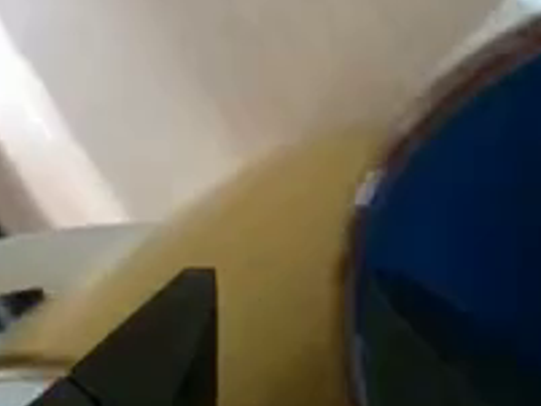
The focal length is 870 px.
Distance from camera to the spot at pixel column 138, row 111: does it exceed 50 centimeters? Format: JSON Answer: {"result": false}
